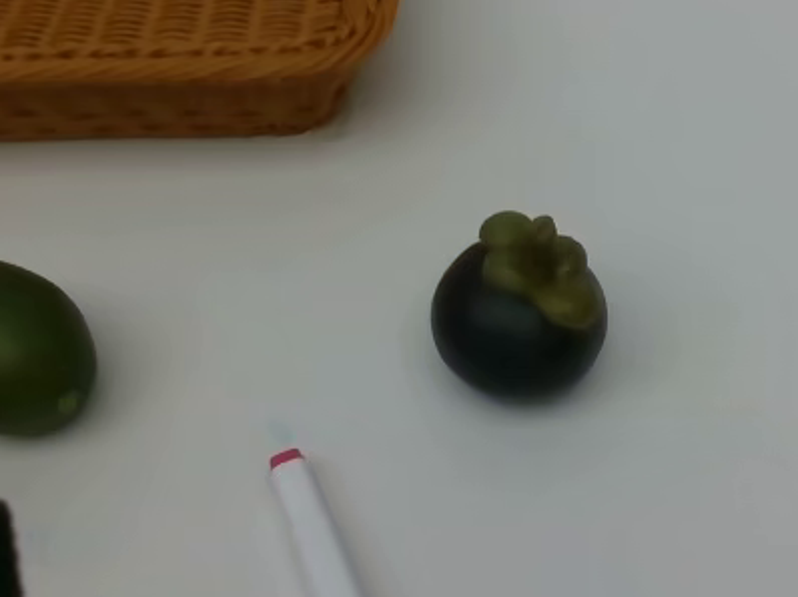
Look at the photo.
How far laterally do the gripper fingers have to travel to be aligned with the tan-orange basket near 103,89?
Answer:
Left: 14 centimeters
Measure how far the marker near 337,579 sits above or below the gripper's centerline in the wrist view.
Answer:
Down: 17 centimeters
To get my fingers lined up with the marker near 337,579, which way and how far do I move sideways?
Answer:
Left: 4 centimeters
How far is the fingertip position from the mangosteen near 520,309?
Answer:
28 centimeters
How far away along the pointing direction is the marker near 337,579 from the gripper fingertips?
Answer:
21 centimeters
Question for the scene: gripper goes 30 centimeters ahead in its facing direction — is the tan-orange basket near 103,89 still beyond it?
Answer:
Yes
